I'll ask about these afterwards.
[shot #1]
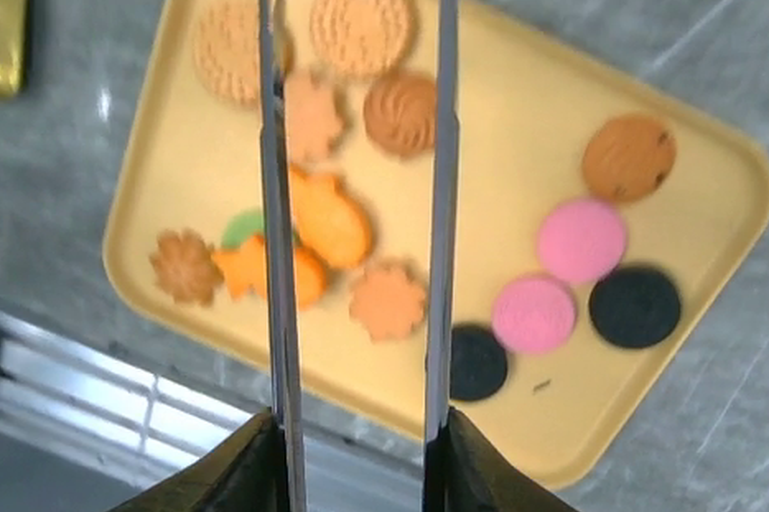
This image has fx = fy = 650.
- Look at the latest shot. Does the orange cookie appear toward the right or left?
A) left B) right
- B) right
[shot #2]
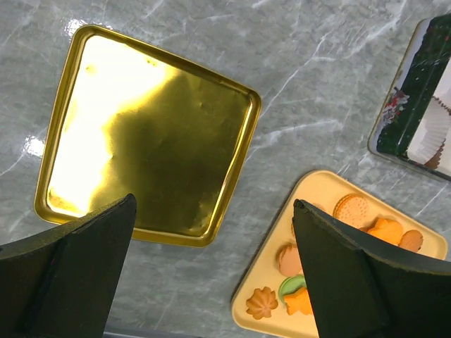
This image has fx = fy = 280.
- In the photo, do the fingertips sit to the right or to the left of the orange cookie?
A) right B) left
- B) left
